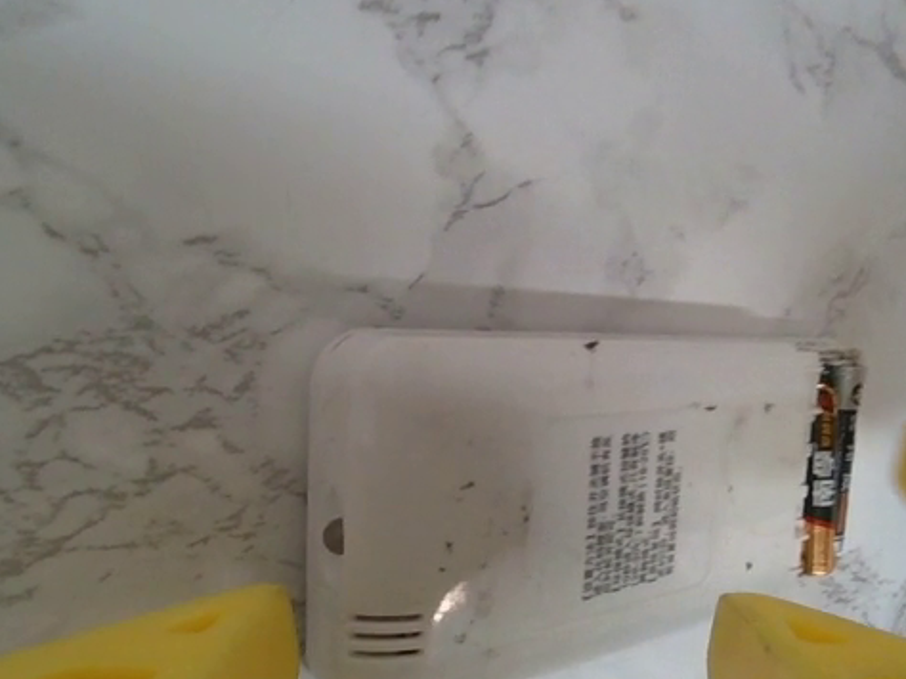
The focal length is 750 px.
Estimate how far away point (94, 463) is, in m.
0.089
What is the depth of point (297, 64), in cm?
9.7
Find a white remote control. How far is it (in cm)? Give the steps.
Pixel: (539, 515)
Edge pixels: (582, 657), (585, 339)
Size in pixels = √((585 − 582)² + (657 − 339)²) = 318 px
Actual size ≈ 4.9 cm
Distance from the camera = focal length × actual size / size in pixels = 750 × 4.9 / 318 = 11.6 cm
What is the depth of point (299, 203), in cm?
10.0
